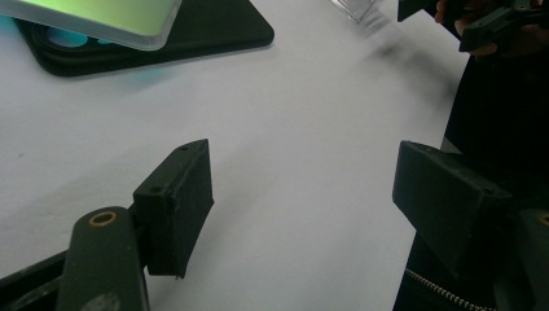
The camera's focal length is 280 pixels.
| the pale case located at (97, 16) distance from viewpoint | 6 in. |
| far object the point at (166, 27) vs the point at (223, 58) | The point at (223, 58). |
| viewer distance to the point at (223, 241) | 5 in. |
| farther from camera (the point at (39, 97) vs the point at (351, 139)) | The point at (351, 139). |
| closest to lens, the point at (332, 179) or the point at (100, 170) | The point at (100, 170). |
